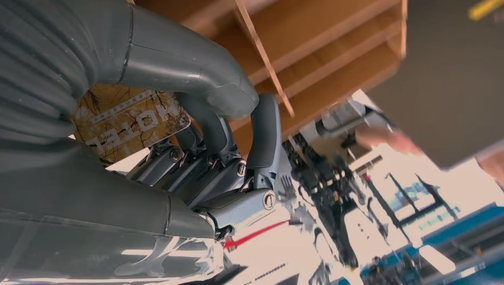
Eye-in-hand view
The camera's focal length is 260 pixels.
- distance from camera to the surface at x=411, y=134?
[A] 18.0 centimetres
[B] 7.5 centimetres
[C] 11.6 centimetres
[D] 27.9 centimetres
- [D]
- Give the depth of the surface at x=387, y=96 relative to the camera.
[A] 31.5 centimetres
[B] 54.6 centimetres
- [A]
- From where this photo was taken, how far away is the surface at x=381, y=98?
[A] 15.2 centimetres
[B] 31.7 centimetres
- [B]
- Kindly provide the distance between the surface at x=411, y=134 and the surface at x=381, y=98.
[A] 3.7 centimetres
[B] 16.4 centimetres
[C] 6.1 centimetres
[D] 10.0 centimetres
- [C]
